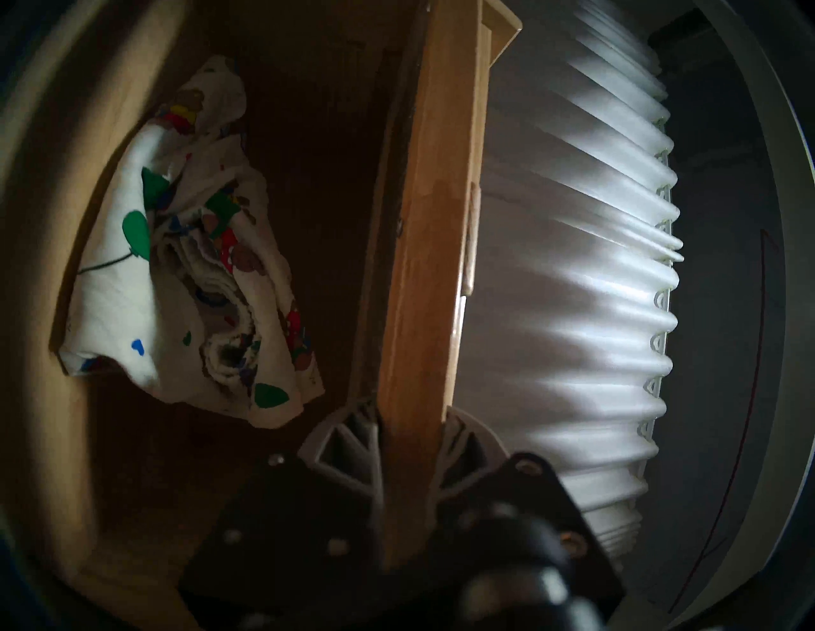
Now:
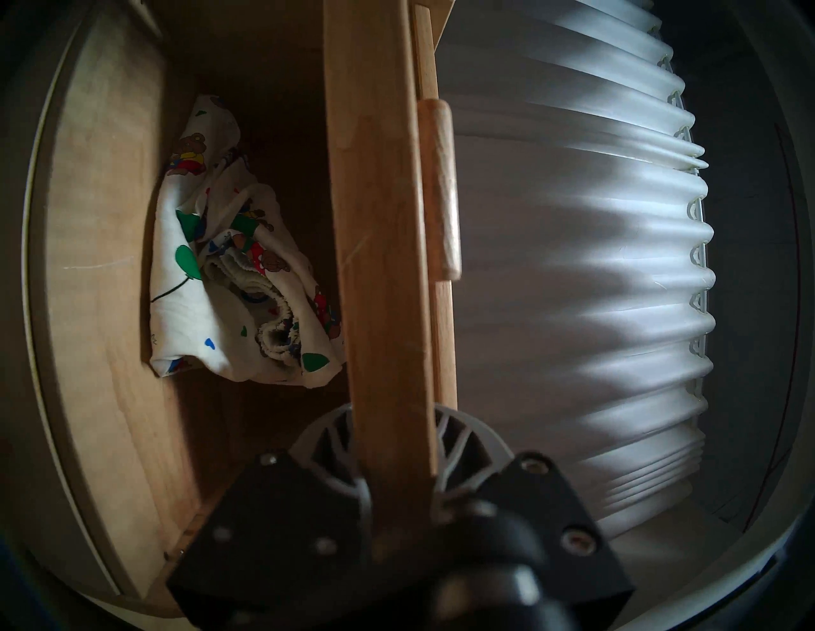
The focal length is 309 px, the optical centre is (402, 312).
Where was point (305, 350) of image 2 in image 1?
[260, 379]
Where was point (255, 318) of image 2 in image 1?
[206, 325]
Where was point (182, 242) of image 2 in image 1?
[138, 207]
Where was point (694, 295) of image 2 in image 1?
[649, 380]
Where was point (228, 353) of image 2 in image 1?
[160, 364]
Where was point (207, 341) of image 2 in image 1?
[134, 343]
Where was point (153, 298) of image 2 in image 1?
[82, 269]
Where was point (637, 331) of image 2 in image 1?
[590, 407]
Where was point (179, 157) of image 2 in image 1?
[168, 108]
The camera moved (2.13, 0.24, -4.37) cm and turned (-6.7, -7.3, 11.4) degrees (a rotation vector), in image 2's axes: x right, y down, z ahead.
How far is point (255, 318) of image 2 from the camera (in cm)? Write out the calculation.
In image 1: (206, 325)
Lens distortion: too large to triangulate
Depth by eye: about 24.9 cm
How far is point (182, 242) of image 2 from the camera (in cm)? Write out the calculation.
In image 1: (138, 207)
Lens distortion: too large to triangulate
Depth by eye: about 19.2 cm
